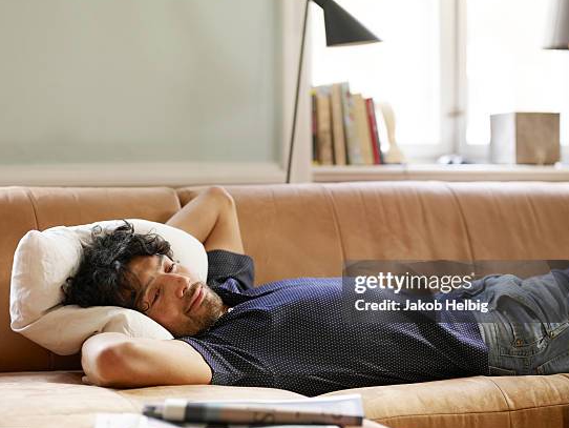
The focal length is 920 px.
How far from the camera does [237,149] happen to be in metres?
3.11

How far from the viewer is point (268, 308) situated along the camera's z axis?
2149mm

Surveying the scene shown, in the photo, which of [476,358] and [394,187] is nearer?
[476,358]

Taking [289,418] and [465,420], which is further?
[465,420]

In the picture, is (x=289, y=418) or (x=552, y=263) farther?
(x=552, y=263)

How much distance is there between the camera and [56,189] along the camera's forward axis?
2.45 m

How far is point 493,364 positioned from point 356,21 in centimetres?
120

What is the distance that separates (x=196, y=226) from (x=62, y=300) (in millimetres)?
443

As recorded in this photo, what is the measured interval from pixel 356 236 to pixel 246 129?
704 mm

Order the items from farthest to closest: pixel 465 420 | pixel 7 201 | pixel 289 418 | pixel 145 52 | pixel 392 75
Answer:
1. pixel 392 75
2. pixel 145 52
3. pixel 7 201
4. pixel 465 420
5. pixel 289 418

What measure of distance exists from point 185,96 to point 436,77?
45.5 inches

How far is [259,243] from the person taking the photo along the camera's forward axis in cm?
254

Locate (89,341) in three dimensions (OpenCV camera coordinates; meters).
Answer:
(-0.41, 0.26, 1.91)

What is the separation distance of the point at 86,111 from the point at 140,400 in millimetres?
1424

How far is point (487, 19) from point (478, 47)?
122 millimetres

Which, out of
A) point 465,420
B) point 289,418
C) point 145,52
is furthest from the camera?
point 145,52

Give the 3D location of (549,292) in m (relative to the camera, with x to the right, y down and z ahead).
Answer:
(0.65, 0.19, 2.25)

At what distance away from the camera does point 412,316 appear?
219cm

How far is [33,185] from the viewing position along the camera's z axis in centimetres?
278

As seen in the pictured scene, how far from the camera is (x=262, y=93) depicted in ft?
10.3

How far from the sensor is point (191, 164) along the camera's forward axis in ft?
9.90

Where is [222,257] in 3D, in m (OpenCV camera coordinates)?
(-0.16, 0.11, 2.39)

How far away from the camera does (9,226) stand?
7.58 ft
